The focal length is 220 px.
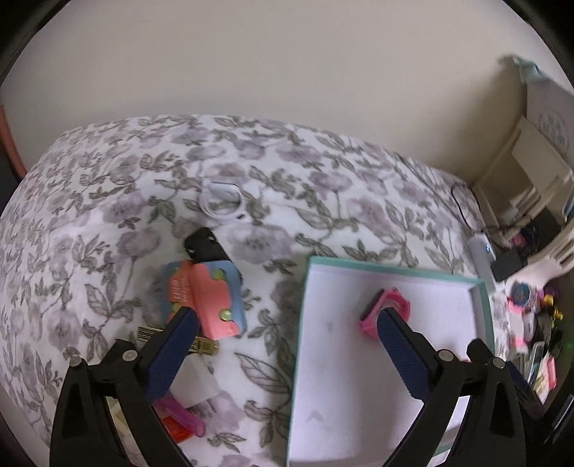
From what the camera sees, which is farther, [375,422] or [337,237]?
[337,237]

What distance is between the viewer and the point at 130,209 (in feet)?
0.841

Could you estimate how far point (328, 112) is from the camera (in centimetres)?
39.2

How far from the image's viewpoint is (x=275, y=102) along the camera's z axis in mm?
384

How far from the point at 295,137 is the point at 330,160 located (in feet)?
0.283

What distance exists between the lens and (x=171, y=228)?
0.251 metres

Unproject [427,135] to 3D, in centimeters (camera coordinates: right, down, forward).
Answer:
(33.2, -26.3, 39.3)

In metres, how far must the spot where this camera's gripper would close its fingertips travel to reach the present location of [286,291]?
0.102

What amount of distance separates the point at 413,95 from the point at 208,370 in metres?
0.581

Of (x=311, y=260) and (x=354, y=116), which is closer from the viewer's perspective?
(x=311, y=260)

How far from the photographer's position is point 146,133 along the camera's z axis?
14.00 inches

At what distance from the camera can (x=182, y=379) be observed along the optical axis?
149 mm

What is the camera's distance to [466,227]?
334 mm

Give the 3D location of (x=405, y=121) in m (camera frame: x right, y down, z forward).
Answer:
(0.266, -0.278, 0.381)

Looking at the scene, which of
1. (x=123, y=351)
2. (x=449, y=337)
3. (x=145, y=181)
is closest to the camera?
(x=123, y=351)

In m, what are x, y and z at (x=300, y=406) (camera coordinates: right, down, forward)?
(0.014, 0.151, 0.170)

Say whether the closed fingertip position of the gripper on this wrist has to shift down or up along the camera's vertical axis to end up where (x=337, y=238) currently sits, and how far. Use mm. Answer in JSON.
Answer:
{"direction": "up", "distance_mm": 45}

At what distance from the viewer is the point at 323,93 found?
1.189 feet

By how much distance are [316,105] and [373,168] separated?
0.176 metres

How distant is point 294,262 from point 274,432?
187mm

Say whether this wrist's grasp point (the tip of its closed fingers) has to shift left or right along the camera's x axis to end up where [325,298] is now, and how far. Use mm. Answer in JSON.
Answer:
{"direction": "right", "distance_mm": 42}

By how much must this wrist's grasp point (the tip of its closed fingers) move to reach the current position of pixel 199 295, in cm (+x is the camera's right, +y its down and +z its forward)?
(-7.6, 0.8, 5.1)

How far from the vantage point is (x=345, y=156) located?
1.212 feet

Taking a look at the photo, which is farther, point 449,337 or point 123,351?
point 449,337

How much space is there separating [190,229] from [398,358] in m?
0.252

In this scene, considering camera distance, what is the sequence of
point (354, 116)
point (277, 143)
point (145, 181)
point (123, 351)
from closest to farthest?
point (123, 351), point (145, 181), point (277, 143), point (354, 116)

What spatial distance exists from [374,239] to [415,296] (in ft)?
0.311
